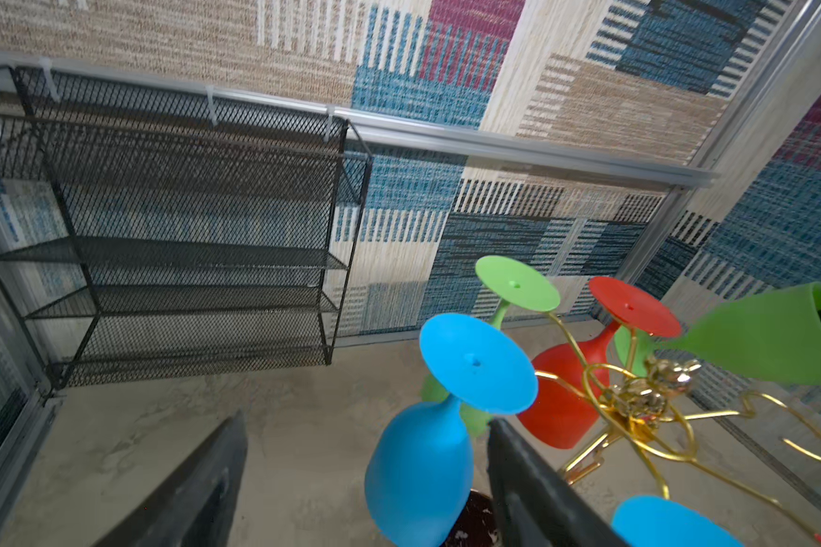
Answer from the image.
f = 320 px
- Is the rack at pixel <197, 189> less than 170 mm from the gripper's fingertips?
- nope
